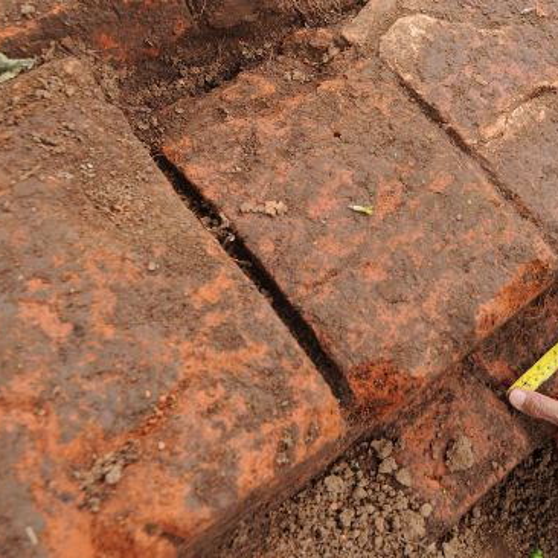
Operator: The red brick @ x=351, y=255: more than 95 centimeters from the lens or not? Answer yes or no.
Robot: No.
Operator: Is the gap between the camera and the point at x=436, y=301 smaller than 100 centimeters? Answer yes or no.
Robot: Yes.
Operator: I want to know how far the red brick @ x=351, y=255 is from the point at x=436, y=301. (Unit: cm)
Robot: 8.0
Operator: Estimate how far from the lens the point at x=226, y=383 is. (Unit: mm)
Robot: 644
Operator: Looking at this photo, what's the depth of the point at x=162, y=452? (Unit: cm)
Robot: 61.5
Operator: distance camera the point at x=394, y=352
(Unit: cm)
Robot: 70.3
